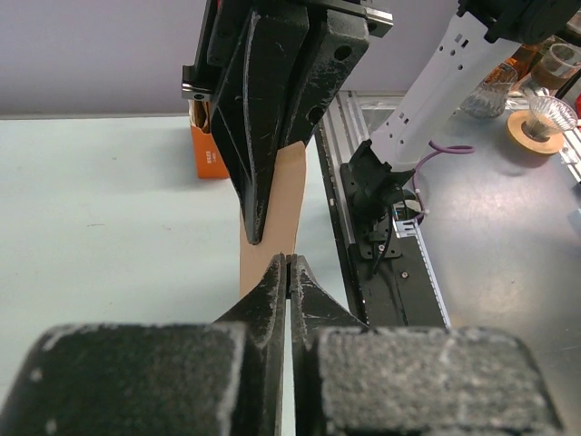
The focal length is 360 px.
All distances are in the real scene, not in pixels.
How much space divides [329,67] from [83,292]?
1.672 feet

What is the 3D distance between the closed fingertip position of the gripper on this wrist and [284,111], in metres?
0.075

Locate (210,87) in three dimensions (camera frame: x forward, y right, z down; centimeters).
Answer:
(20.6, -4.9, -7.8)

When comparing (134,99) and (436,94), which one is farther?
(134,99)

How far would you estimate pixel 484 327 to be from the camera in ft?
1.774

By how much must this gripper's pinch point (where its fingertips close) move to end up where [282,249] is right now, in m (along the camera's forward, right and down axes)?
(0.033, -0.004, -0.003)

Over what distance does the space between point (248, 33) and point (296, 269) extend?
97 mm

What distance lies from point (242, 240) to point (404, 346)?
0.207m

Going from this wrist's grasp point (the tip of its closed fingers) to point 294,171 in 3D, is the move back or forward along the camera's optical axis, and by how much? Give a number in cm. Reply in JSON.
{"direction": "forward", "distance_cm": 2.6}

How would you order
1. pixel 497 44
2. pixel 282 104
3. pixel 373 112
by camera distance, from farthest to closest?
pixel 373 112 > pixel 497 44 > pixel 282 104

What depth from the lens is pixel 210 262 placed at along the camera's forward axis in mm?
555

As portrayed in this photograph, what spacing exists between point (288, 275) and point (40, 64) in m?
0.776

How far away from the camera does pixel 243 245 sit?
0.770 feet

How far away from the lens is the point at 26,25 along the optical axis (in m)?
0.600

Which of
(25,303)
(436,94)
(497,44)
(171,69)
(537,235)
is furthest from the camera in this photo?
(171,69)

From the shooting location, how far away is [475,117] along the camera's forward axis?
793 mm

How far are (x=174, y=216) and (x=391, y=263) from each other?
36.7 centimetres

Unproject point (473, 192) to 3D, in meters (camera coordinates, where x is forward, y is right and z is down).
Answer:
(0.681, 0.347, -0.055)

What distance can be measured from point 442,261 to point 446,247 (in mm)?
29

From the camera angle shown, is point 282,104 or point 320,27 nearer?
point 320,27

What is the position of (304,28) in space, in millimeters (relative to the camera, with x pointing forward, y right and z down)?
(141, 4, -77)

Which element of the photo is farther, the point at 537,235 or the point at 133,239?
the point at 537,235

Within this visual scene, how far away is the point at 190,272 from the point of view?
1.782 ft

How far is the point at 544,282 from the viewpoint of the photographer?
0.593 metres

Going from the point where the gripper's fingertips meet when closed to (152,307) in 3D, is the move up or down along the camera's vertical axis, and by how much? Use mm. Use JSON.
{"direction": "down", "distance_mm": 108}

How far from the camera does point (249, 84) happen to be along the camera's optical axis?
6.13 inches

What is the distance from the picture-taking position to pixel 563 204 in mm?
686
